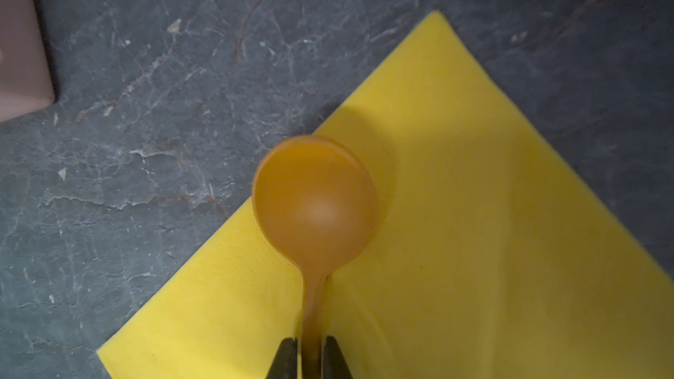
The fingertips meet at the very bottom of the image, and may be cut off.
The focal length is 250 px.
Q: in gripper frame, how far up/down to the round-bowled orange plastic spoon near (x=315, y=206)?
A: up: 0.053 metres
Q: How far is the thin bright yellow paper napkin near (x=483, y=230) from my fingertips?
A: 0.073 metres
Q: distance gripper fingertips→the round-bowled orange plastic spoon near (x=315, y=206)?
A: 0.054 metres
